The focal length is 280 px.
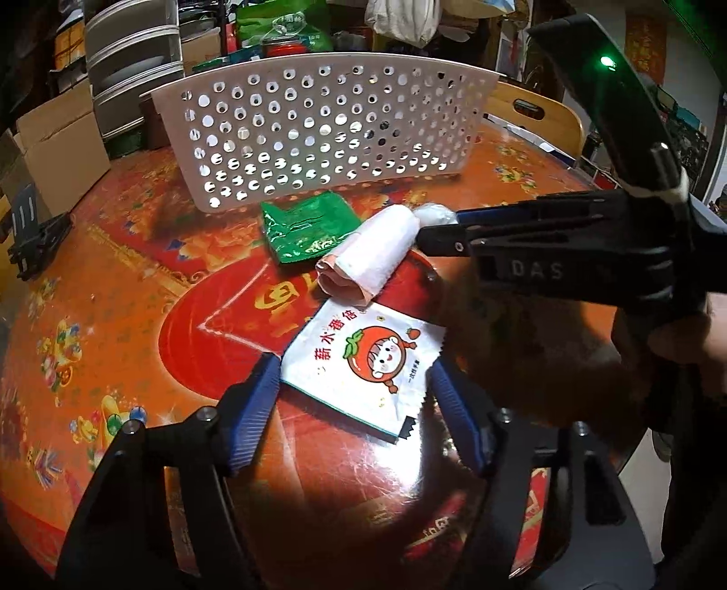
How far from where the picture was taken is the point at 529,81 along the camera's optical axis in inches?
55.37

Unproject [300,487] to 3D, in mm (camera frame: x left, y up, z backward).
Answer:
(24, -85, -94)

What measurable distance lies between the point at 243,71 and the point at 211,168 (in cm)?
7.5

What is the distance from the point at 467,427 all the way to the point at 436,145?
233 millimetres

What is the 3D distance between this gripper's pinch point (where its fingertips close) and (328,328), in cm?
2.0

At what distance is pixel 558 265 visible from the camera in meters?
0.073

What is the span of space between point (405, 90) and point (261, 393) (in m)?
0.211

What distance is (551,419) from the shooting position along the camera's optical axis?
0.109 meters

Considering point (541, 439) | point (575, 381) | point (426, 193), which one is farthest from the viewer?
point (426, 193)

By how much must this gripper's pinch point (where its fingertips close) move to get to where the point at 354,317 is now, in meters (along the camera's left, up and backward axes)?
(0.001, 0.019, -0.011)

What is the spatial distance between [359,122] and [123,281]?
0.224 meters

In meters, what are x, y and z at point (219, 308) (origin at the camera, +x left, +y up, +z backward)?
(0.083, -0.014, -0.156)

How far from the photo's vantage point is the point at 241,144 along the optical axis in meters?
0.165

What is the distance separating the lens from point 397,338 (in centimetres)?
13.4

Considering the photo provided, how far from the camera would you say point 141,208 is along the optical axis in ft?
0.782

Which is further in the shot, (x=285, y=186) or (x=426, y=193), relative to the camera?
(x=426, y=193)

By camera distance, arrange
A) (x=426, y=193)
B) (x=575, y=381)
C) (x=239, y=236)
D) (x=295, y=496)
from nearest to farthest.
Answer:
(x=295, y=496)
(x=575, y=381)
(x=239, y=236)
(x=426, y=193)

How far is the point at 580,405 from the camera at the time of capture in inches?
4.40

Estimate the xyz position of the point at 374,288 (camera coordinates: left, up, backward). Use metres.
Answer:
(-0.009, -0.002, -0.138)

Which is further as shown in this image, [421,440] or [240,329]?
[240,329]

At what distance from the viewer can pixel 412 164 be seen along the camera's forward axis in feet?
0.764

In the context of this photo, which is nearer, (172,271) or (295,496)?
(295,496)

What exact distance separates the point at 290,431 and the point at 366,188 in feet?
0.691

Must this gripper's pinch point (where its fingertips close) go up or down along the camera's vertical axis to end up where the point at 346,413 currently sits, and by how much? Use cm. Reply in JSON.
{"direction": "down", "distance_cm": 2.0}

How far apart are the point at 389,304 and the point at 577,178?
17.24 inches

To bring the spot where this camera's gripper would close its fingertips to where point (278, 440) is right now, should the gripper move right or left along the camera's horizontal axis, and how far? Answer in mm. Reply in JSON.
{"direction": "left", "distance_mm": 34}

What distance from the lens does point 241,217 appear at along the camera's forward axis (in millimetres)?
218
